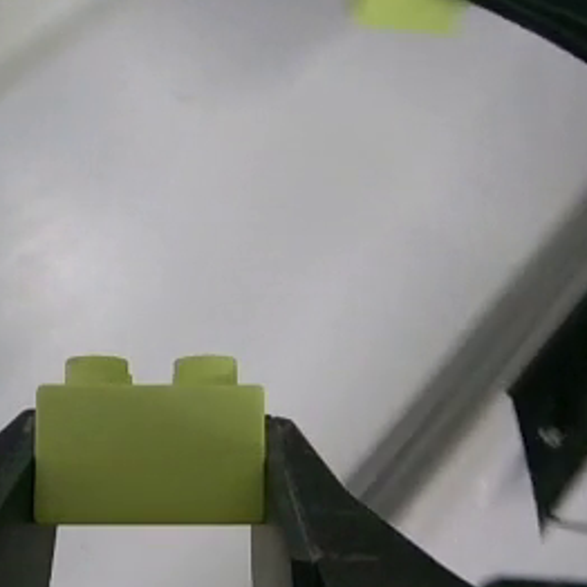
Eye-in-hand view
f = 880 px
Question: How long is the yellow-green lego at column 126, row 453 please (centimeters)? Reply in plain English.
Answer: The actual length of the yellow-green lego at column 126, row 453 is close to 3.1cm.

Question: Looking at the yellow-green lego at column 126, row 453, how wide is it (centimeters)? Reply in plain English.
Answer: The estimated width of the yellow-green lego at column 126, row 453 is 1.8cm.

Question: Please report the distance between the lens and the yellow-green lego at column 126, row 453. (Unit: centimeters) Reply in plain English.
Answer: The range from the camera to the yellow-green lego at column 126, row 453 is 12.0cm.

